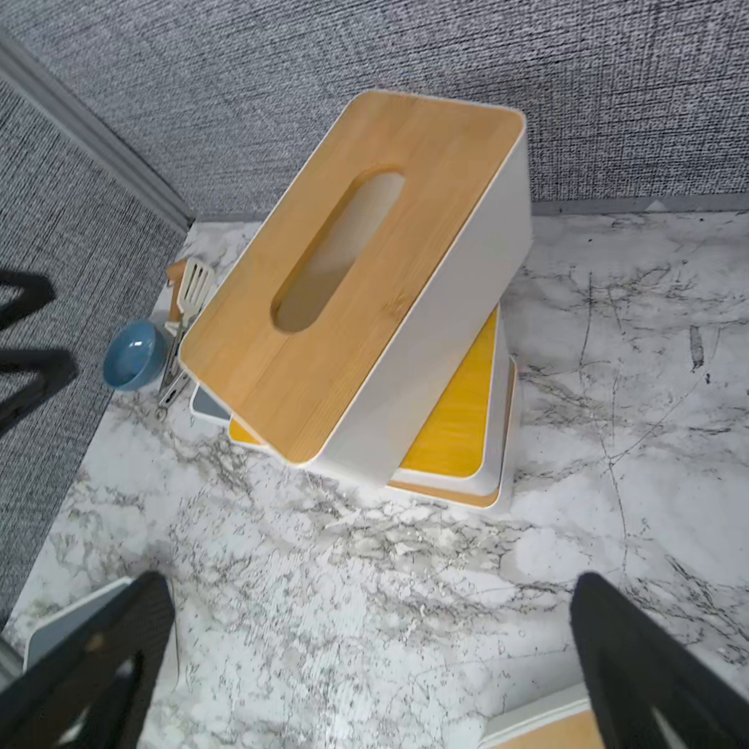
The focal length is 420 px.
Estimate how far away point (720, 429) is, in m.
0.373
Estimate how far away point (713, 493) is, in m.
0.359
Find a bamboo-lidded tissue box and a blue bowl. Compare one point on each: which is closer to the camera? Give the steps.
Bamboo-lidded tissue box: pixel (327, 341), depth ≈ 21.8 cm
Blue bowl: pixel (136, 352), depth ≈ 72.3 cm
Depths: 21.8 < 72.3
Closer: bamboo-lidded tissue box
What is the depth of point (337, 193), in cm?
26.0
